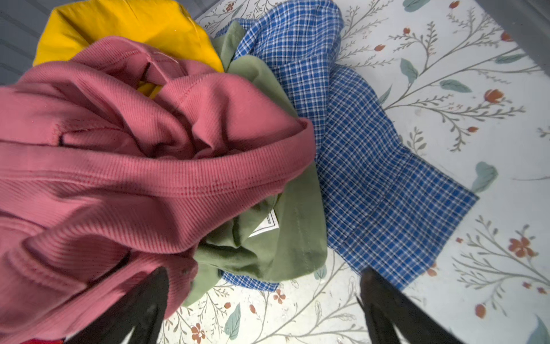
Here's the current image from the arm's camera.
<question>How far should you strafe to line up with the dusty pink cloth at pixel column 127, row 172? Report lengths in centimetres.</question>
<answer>7.5 to the left</answer>
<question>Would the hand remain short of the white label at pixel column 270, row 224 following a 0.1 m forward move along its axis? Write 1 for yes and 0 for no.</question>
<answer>0</answer>
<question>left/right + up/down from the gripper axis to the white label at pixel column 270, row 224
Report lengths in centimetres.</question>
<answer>0.6 to the right, 3.6 down</answer>
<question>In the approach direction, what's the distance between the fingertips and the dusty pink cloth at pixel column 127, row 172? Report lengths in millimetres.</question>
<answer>33</answer>
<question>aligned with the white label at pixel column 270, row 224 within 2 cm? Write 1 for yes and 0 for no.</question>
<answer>0</answer>
